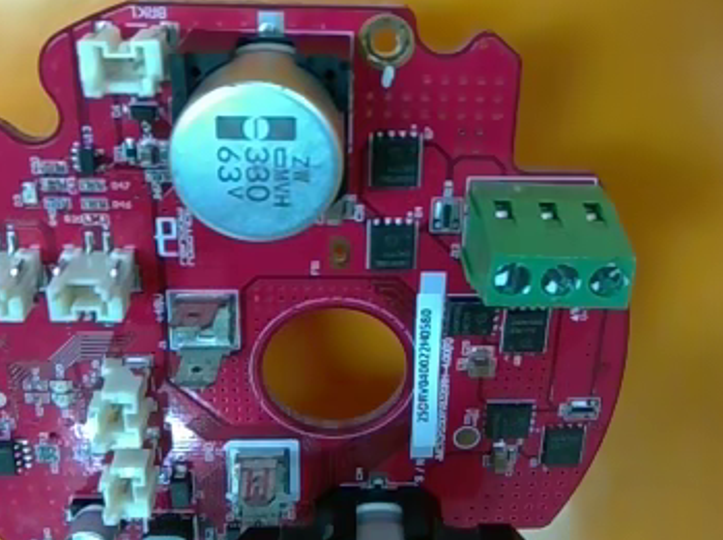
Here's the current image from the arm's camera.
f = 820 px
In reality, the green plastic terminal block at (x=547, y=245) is 0.7 inches wide.
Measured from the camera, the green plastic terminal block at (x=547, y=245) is 3.4 inches away.
